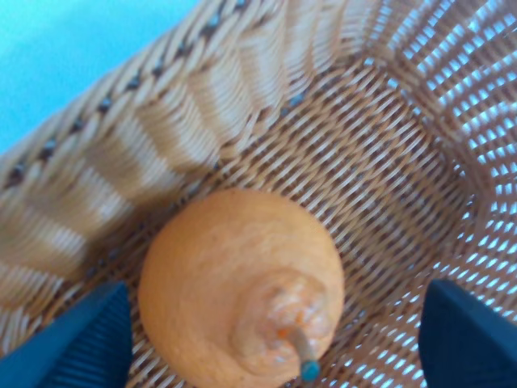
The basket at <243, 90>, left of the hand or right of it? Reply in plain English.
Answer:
left
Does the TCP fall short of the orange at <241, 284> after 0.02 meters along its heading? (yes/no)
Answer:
Yes.
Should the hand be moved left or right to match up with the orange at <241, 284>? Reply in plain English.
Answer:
Left, no doubt.
